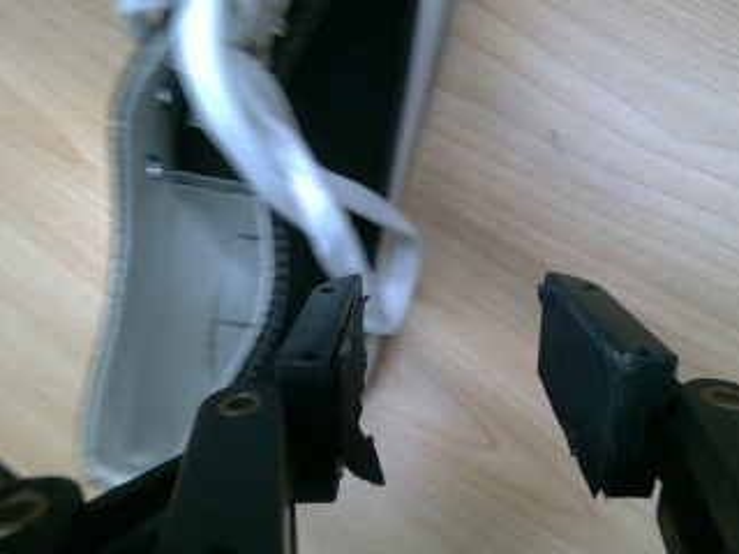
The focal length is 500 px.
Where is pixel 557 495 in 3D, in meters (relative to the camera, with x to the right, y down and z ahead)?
(0.064, 0.074, 0.165)

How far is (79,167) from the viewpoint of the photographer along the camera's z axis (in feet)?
0.682

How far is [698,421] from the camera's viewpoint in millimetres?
60

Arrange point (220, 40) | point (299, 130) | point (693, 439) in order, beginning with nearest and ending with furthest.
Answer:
point (693, 439)
point (220, 40)
point (299, 130)

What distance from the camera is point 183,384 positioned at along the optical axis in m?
0.178

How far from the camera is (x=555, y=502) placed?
16.5 centimetres

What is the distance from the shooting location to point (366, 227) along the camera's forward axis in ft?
0.454

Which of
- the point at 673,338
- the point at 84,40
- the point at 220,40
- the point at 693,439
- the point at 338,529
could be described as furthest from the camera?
the point at 84,40

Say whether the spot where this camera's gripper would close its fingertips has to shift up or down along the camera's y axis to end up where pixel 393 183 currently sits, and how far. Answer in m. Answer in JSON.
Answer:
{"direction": "up", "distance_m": 0.035}

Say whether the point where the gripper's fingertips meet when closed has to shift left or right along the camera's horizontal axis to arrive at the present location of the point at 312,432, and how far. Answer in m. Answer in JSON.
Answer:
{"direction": "left", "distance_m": 0.026}

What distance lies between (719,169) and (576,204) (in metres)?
0.047

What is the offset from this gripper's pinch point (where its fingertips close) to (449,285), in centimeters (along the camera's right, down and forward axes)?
(1.0, -0.4, 6.4)

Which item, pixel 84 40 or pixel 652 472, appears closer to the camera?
pixel 652 472

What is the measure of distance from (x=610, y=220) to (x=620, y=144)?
0.026 meters

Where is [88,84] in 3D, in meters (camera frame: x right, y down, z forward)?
(-0.111, -0.077, 0.208)

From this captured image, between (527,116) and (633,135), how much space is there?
36 mm

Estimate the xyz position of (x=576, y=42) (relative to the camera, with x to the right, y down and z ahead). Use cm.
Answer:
(7.1, -8.1, 16.6)

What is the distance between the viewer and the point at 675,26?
0.159m

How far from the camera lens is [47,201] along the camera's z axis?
211 millimetres

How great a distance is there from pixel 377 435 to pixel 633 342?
0.410 feet

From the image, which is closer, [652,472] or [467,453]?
[652,472]

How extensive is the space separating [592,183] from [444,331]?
0.235ft

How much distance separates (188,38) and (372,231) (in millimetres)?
66

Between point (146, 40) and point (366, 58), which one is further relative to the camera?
point (366, 58)

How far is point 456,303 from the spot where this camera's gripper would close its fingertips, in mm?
65

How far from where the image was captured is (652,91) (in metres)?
0.160

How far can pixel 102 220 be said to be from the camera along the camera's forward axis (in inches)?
8.06
